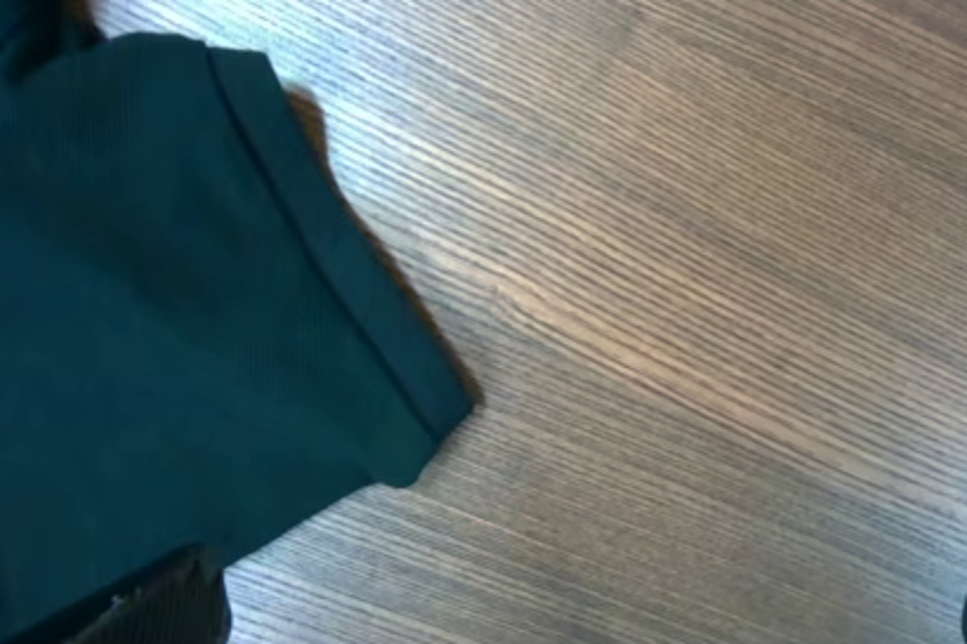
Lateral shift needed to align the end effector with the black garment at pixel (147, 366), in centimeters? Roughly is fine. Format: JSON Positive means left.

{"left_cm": 12}

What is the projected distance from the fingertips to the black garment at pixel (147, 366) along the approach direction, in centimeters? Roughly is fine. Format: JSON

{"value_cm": 11}

